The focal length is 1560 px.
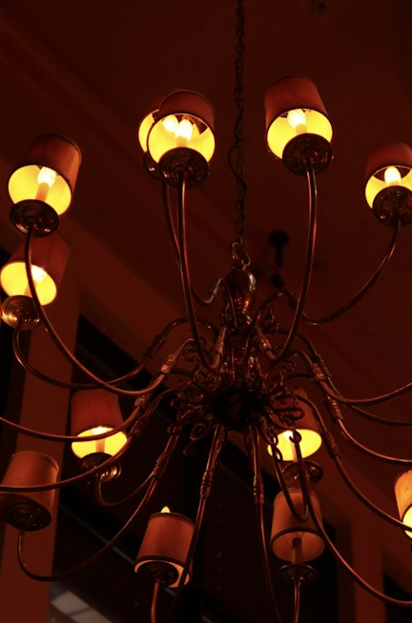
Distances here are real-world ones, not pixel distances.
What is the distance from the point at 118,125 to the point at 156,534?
287 centimetres

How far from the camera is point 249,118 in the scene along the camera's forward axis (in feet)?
22.5

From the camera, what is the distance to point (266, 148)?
6.89 meters

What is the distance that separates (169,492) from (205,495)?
254 centimetres

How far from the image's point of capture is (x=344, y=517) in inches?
297

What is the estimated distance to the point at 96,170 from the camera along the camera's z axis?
6.86 meters

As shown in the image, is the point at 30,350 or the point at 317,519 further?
the point at 30,350

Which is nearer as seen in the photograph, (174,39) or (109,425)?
(109,425)

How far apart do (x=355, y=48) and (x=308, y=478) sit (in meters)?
2.83

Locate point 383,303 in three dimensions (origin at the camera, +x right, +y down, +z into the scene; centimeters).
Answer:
(86, -4, 748)

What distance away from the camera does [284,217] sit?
7.15 m

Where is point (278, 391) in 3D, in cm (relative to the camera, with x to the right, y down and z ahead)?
(19, 22, 417)

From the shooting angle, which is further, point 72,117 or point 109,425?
point 72,117

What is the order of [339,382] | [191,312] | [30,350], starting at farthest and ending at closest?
[339,382] > [30,350] > [191,312]

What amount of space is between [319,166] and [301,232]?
10.2ft

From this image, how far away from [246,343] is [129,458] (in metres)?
2.62

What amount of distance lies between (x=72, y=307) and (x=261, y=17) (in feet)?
4.86

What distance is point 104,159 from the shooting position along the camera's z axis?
6.84 m

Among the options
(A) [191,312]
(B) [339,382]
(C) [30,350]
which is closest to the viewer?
(A) [191,312]

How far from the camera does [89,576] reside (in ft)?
20.1

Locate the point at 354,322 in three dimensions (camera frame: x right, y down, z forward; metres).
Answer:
(0.72, 0.05, 7.59)

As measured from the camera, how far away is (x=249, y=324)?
4207 mm

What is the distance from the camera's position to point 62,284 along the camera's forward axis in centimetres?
670
